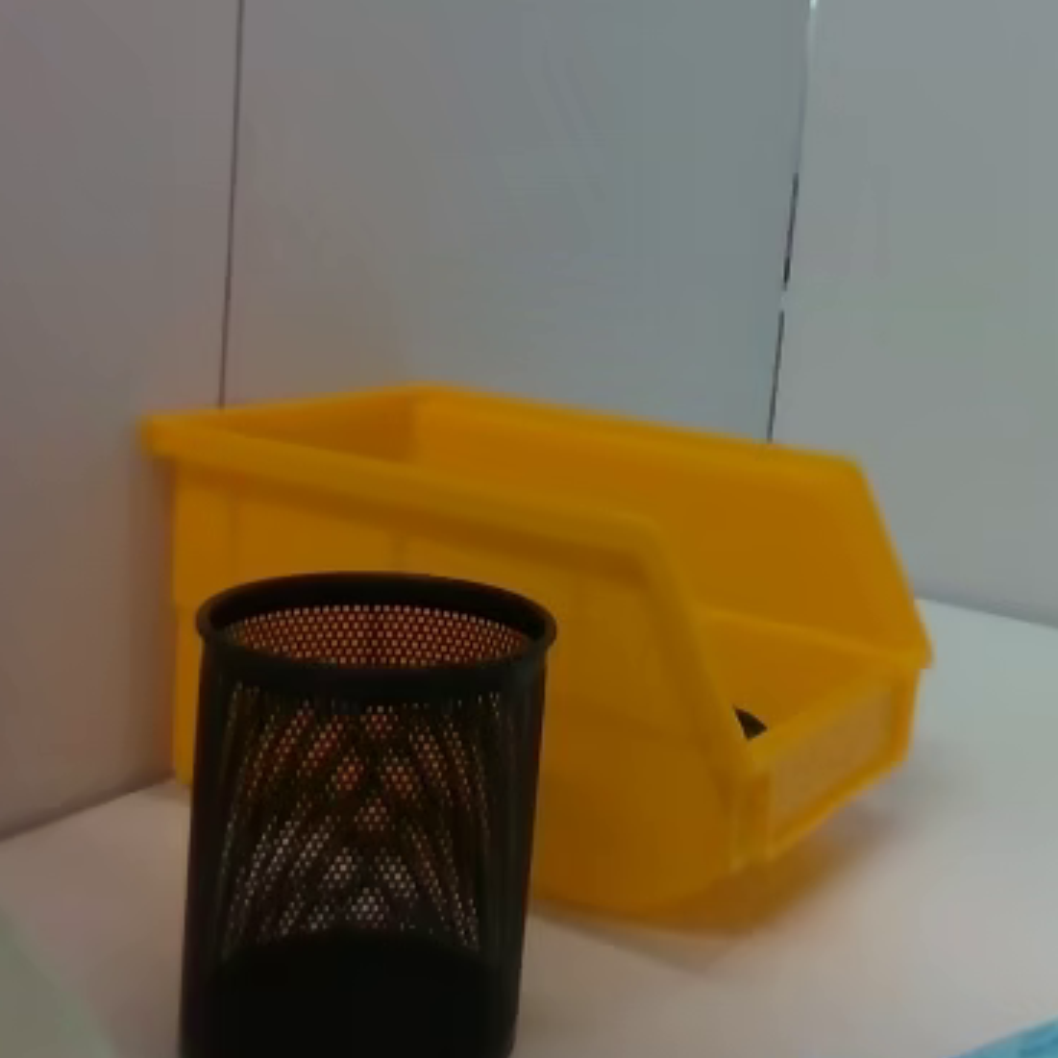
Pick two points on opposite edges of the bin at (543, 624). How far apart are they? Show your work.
Real size ≈ 7.7 cm
Opposite edges: (192, 822), (531, 840)
Size in the image = √((531 - 192)² + (840 - 822)²) = 339 px
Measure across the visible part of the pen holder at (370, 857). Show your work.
Real size ≈ 7.7 cm
Opposite edges: (191, 823), (531, 838)
Size in the image = √((531 - 191)² + (838 - 823)²) = 340 px
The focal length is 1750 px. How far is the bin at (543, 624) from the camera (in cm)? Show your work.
Depth = focal length × real size / size in the image = 1750 × 7.7 / 339 = 39.7 cm
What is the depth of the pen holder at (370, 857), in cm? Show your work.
Depth = focal length × real size / size in the image = 1750 × 7.7 / 340 = 39.6 cm
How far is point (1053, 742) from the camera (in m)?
0.710
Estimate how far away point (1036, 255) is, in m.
0.885
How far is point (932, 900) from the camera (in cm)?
54.3
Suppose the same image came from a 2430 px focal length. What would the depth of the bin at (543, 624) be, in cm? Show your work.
Depth = focal length × real size / size in the image = 2430 × 7.7 / 339 = 55.2 cm
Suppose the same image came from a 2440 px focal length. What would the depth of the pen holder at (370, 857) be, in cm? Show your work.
Depth = focal length × real size / size in the image = 2440 × 7.7 / 340 = 55.3 cm
